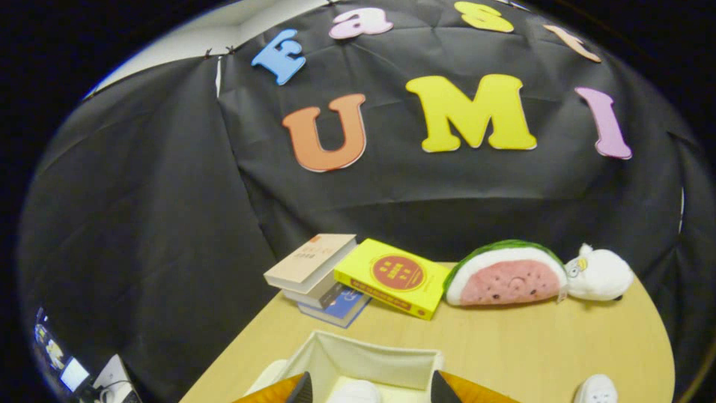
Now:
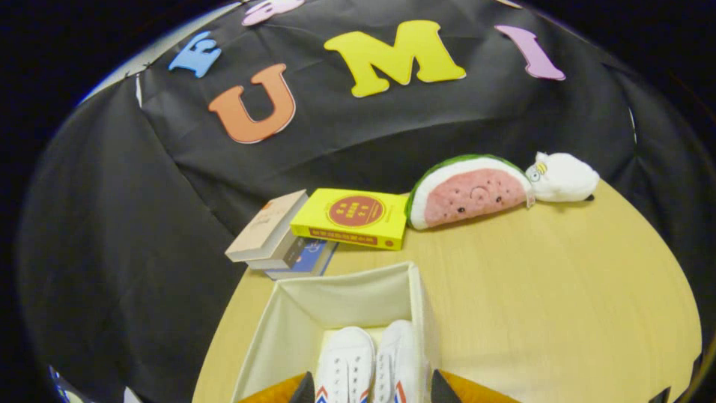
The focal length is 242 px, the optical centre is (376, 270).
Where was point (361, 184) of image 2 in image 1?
[408, 241]
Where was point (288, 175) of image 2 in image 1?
[342, 213]
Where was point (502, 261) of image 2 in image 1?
[516, 350]
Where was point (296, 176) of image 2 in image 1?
[349, 216]
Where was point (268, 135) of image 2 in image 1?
[332, 168]
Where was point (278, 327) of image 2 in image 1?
[302, 372]
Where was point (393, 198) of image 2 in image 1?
[436, 267]
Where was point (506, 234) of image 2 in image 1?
[528, 324]
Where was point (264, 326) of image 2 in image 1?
[291, 370]
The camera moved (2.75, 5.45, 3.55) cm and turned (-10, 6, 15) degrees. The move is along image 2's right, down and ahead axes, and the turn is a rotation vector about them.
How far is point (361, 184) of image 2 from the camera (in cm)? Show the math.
In image 1: (408, 241)
Lens distortion: too large to triangulate
Depth by eye ≈ 74.9 cm
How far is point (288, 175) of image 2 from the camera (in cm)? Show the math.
In image 1: (342, 213)
Lens distortion: too large to triangulate
Depth by eye ≈ 73.2 cm
